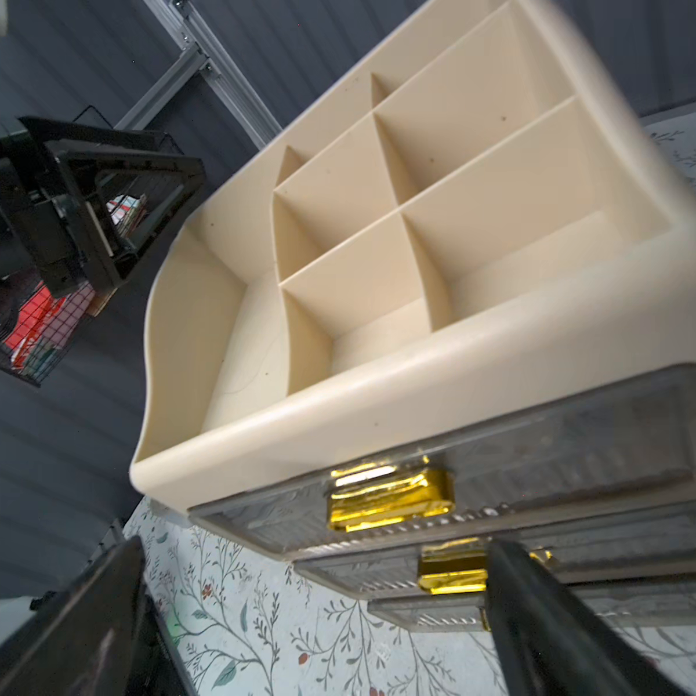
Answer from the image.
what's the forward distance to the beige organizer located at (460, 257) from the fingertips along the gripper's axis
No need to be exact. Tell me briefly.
96 mm ahead.
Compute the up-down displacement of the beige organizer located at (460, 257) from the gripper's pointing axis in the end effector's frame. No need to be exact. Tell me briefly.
Around 45 mm up, I think.
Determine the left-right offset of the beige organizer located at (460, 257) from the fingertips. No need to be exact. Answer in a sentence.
That's 57 mm right.
